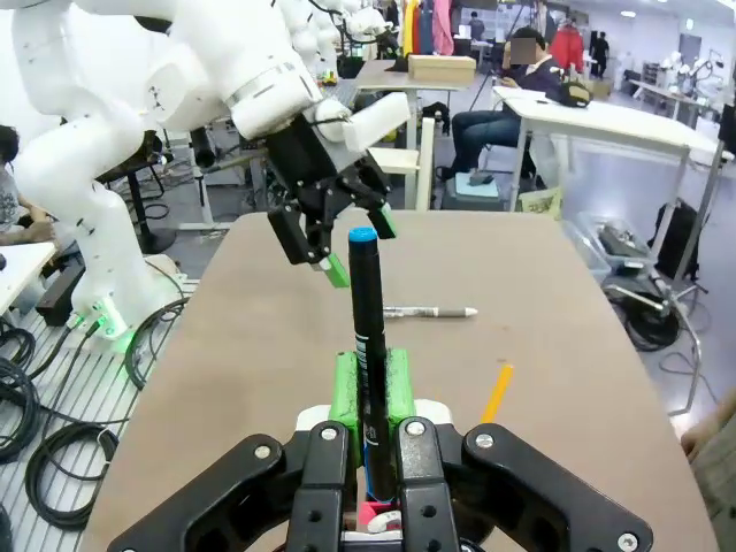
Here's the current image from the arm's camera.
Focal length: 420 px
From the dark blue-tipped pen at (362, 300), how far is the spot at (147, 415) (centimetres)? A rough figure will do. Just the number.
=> 37
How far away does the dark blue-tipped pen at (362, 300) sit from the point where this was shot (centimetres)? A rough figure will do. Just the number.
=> 13
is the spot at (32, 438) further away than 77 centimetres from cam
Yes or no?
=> no
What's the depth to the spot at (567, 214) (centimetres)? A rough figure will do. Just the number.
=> 258
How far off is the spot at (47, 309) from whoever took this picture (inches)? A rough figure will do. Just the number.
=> 26
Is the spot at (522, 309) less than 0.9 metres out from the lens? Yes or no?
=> yes
